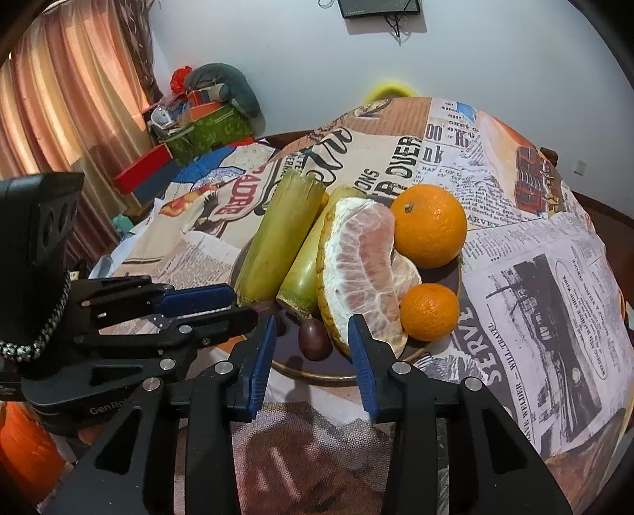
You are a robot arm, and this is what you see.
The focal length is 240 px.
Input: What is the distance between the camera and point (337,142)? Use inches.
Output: Roughly 15.6 inches
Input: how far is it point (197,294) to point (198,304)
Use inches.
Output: Roughly 0.3 inches
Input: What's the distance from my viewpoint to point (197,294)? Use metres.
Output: Roughly 0.152 metres
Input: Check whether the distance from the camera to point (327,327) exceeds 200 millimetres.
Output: No
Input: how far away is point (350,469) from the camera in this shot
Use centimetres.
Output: Roughly 10.2 centimetres
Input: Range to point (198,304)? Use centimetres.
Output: Roughly 15.3 centimetres
